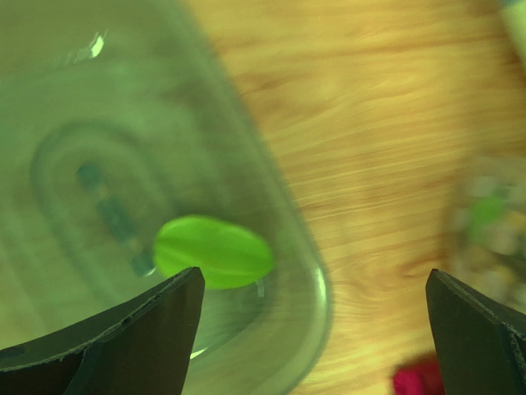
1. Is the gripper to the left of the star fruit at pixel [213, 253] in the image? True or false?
False
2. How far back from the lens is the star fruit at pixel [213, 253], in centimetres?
Approx. 32.5 centimetres
